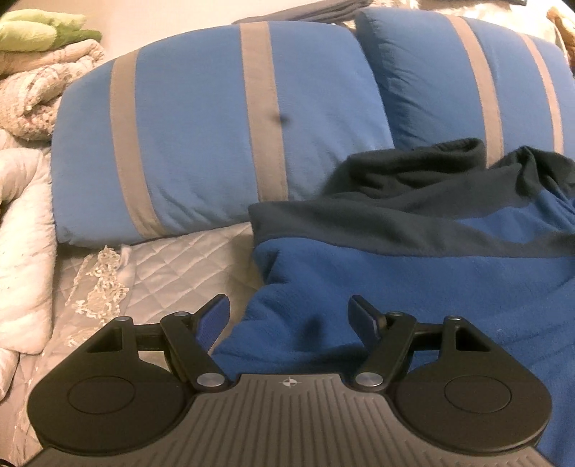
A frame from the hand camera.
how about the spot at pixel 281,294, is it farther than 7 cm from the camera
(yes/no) Yes.
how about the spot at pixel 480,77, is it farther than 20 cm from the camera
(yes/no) Yes.
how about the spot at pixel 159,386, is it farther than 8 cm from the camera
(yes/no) No.
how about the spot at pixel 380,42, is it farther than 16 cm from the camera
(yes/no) Yes.
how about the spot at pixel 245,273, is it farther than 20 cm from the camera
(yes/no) Yes.
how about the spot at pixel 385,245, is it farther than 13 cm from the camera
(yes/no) Yes.
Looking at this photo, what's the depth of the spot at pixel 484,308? 15.5 cm.
